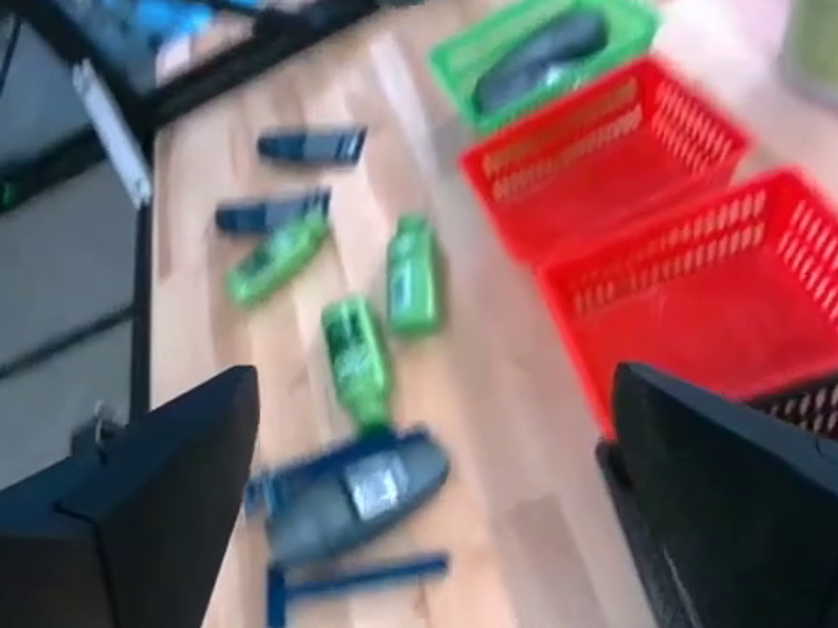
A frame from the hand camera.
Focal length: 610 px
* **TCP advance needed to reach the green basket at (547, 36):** 43 cm
